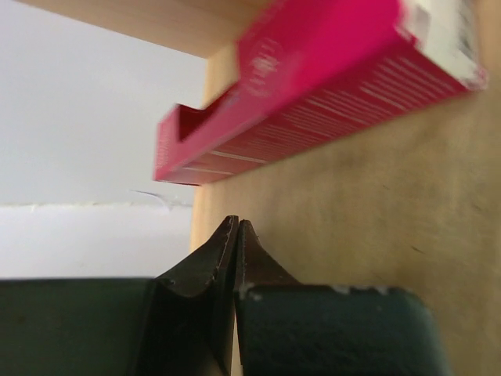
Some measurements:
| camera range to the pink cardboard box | 0.073 metres |
